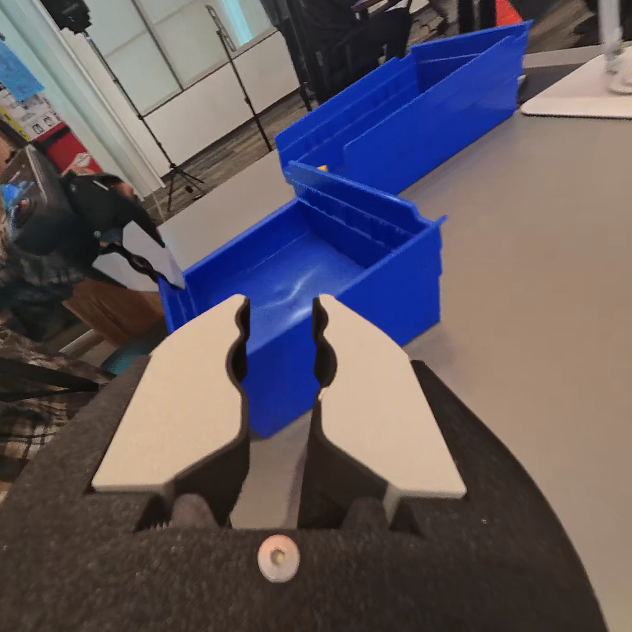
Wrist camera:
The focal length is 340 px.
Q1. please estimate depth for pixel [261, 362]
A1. Approximately 0.230m.

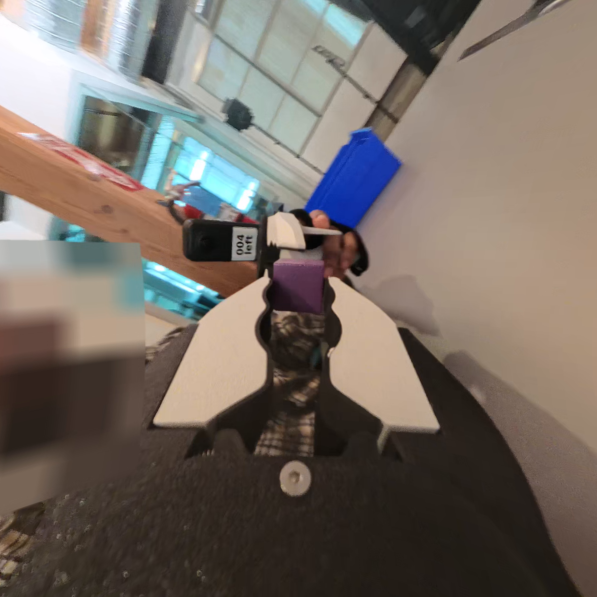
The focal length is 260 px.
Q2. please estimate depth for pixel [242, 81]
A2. Approximately 4.302m.

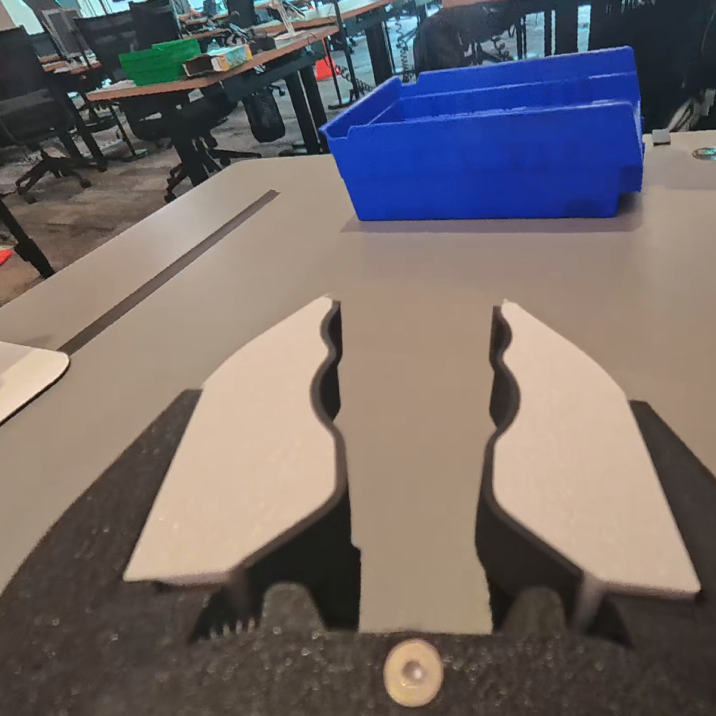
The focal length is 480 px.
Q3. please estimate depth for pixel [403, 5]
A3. Approximately 3.696m.

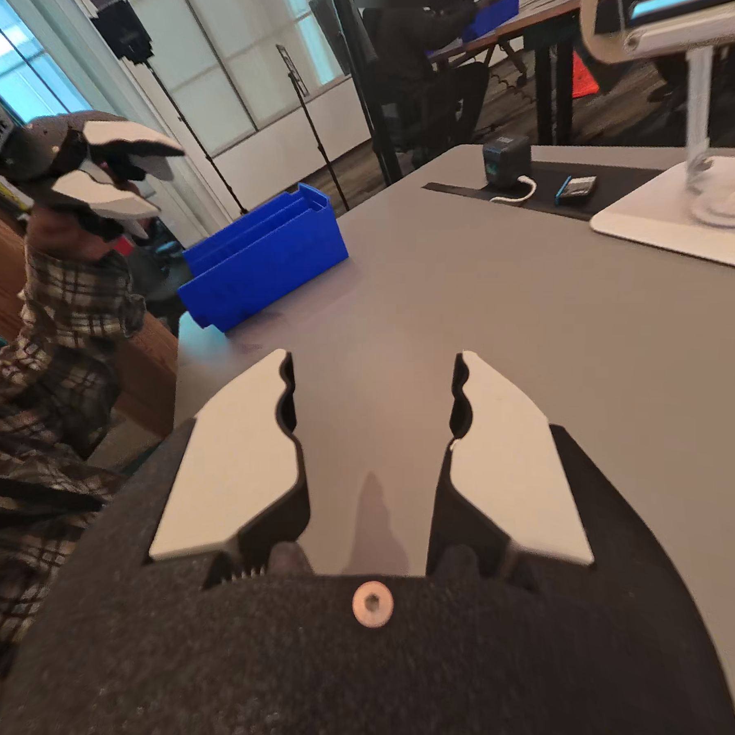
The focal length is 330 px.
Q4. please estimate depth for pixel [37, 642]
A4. Approximately 0.048m.

